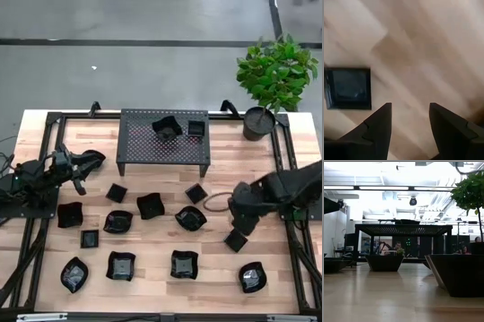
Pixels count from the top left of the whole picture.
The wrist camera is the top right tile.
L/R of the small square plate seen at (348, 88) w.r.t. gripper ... left
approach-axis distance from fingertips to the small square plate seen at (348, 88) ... 0.103 m
